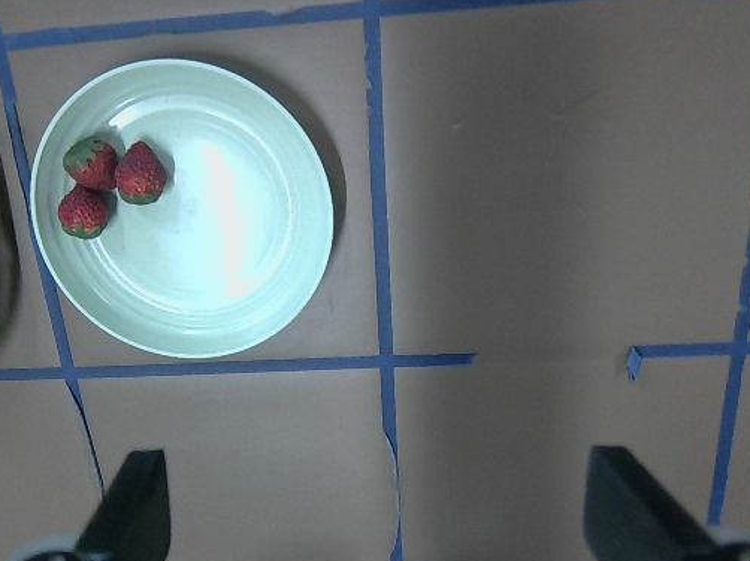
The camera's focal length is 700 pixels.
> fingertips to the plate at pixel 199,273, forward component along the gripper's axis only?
32.4 cm
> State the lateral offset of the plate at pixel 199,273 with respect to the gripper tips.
Left 10.6 cm
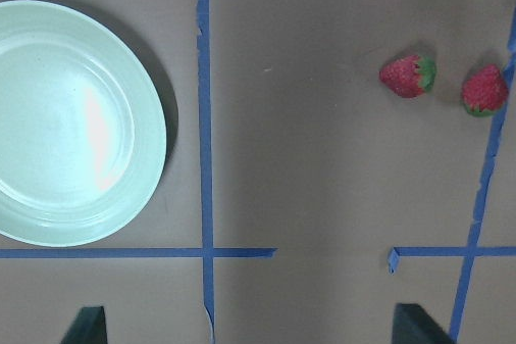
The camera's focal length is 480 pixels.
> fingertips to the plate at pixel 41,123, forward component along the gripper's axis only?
24.8 cm
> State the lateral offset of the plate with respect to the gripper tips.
Left 16.0 cm
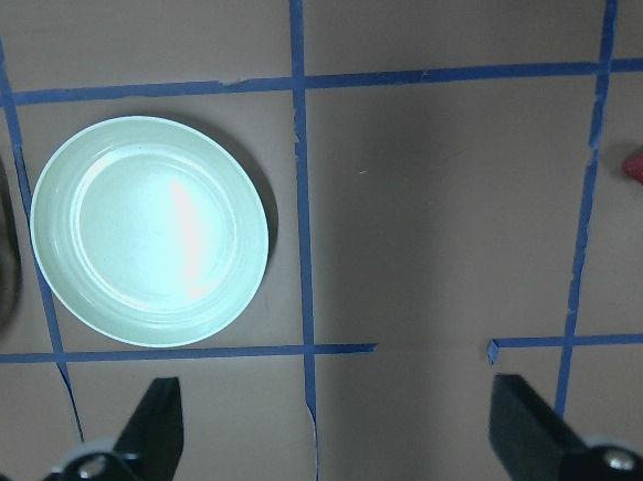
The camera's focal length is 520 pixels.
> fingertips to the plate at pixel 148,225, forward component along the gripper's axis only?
29.2 cm
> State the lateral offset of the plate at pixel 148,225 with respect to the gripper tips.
Left 14.7 cm
